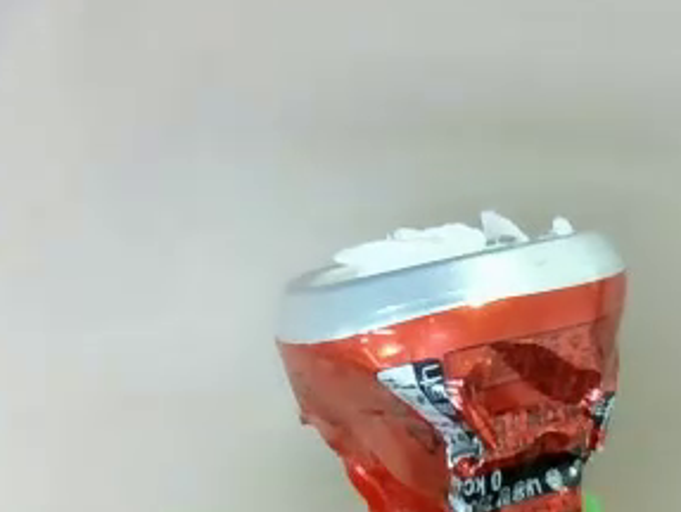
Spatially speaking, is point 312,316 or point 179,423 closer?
point 312,316

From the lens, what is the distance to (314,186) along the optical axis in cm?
24.8

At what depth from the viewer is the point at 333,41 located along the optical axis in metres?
0.25

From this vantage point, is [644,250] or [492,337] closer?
[492,337]

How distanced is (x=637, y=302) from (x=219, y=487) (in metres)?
0.14

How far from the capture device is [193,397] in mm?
254

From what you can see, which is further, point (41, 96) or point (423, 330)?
point (41, 96)

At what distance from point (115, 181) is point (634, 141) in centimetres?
15.4

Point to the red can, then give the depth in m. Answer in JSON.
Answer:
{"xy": [473, 461], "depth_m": 0.099}

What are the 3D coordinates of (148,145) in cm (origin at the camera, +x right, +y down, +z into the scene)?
(-5.8, -3.3, 25.3)

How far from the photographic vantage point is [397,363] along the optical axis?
0.10m

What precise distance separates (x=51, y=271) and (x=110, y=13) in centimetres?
8.1

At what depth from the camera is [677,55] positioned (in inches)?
9.27

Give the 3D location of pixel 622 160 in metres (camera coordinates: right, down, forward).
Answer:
(0.081, -0.029, 0.238)

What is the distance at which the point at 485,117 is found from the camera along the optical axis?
24.2 centimetres

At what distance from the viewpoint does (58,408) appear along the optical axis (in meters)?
0.26

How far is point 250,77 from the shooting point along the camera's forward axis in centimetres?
24.9
